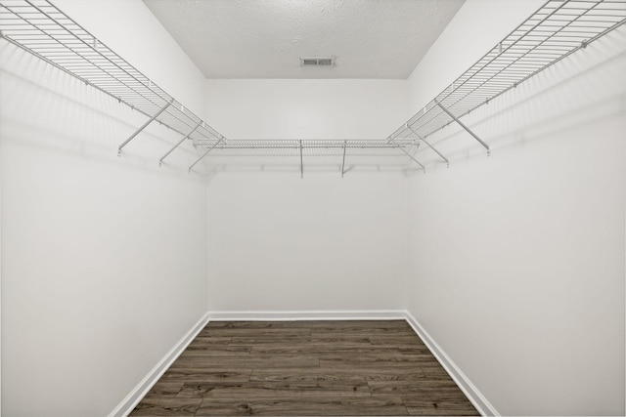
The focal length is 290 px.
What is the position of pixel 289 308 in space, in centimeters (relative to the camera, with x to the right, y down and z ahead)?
(-26, 107, 310)

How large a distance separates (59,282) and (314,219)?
84.9 inches

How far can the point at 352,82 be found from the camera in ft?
10.1

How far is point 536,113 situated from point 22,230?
86.9 inches

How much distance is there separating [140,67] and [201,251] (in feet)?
5.64

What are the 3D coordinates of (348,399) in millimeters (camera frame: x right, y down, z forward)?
(226, 1215, 1828)

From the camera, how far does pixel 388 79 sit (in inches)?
121

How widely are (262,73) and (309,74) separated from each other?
1.57ft

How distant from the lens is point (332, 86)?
3061 millimetres

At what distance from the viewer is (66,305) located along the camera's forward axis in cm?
131

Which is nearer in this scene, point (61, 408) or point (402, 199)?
point (61, 408)

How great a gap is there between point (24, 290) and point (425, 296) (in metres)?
2.67

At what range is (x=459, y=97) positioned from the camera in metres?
1.82

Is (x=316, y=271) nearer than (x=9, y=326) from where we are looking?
No

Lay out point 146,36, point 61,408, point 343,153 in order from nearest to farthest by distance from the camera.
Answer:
point 61,408 < point 146,36 < point 343,153

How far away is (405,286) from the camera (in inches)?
123

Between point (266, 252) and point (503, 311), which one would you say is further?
point (266, 252)

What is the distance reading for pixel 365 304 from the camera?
122 inches

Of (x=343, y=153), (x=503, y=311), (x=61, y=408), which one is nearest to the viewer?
(x=61, y=408)

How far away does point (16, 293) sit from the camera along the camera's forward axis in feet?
3.59

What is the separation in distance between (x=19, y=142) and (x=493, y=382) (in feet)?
8.29

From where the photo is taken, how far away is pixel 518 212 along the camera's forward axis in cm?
141

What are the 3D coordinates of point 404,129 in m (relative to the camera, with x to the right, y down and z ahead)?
(0.72, -0.62, 2.26)
